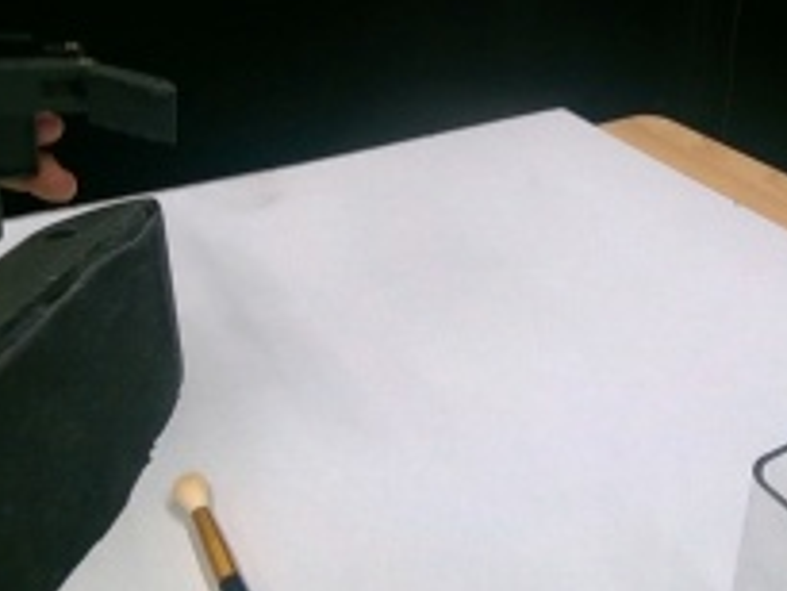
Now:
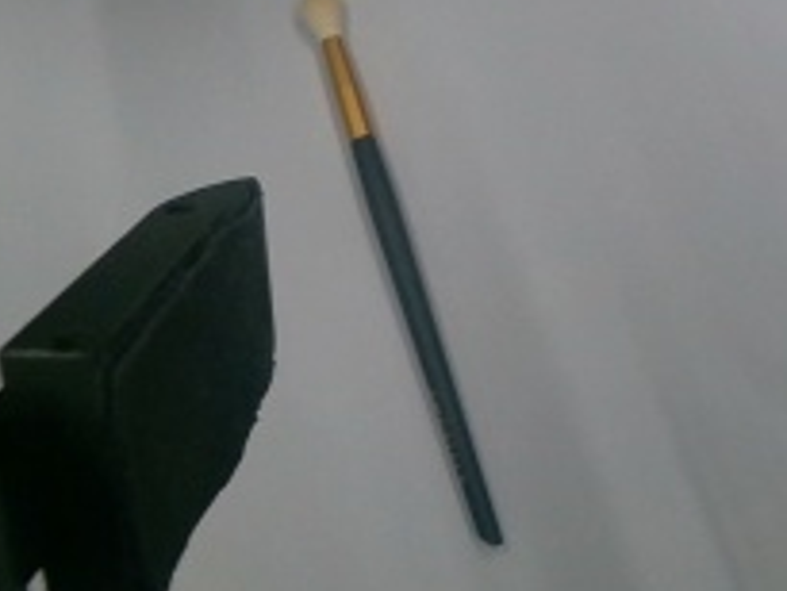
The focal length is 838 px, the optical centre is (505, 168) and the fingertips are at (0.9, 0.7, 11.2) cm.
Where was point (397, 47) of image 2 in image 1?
[255, 508]
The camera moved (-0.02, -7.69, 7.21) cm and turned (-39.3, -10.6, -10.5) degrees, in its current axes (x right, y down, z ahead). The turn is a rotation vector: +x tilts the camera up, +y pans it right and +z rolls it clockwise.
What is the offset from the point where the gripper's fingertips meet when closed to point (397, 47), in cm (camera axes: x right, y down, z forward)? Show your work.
Match in image 1: (255, 508)
Lens distortion: small
Without the rotation = (255, 508) rotated by (39.3, 10.6, 10.5) degrees = (423, -127)
Parallax in y = -127 - 47 = -174 px
Pixels from centre = -127 - 168 = -295 px
Depth = (focal length × move down - pixels from centre × move ahead) / parallax = (838 × (-7.69) - (-295) × 7.21) / (-174) = (-6444.22 - (-2126.95)) / (-174) = -4317.27 / (-174) = 24.8 cm
Right of the camera = (x - centre x) × depth / focal length = (397 - 505) × 24.8 / 838 = -3.2 cm
Down from the camera = (y - centre y) × depth / focal length = (47 - 168) × 24.8 / 838 = -3.6 cm
Offset = (right, down, depth) - fingertips = (-3.2, -3.6, 24.8) - (0.9, 0.7, 11.2) = (-4.1, -4.3, 13.6) cm
Would closing now pinch that exact spot? no
